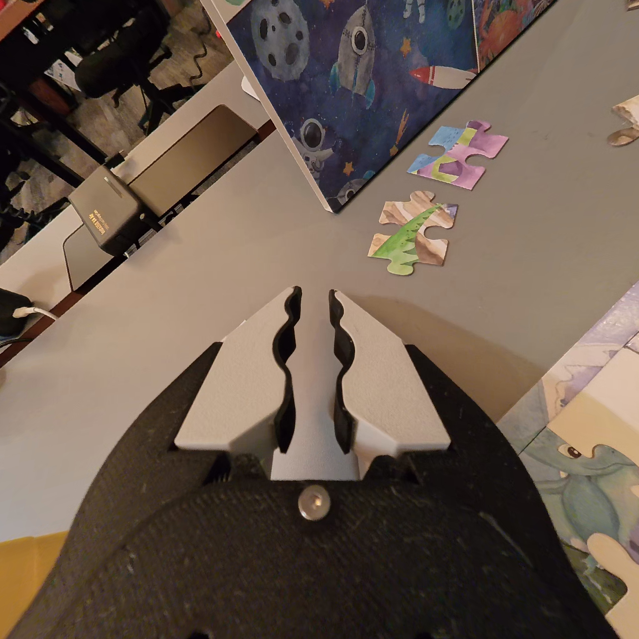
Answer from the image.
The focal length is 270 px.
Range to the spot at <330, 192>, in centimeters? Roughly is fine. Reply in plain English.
From where the picture was taken, the spot at <330, 192> is about 19 centimeters away.
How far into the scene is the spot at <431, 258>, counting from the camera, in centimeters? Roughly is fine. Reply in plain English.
The camera sees the spot at <431, 258> at a depth of 16 centimeters.
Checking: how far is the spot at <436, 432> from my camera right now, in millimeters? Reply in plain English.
Along the camera's viewing axis, the spot at <436, 432> is 67 millimeters out.
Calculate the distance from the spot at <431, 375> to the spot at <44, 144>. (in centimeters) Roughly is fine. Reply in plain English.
The direct distance between the spot at <431, 375> and the spot at <44, 144> works out to 397 centimeters.
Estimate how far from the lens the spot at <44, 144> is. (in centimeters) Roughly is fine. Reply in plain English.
The spot at <44, 144> lies at roughly 254 centimeters from the camera.
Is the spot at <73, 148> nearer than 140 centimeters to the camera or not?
No
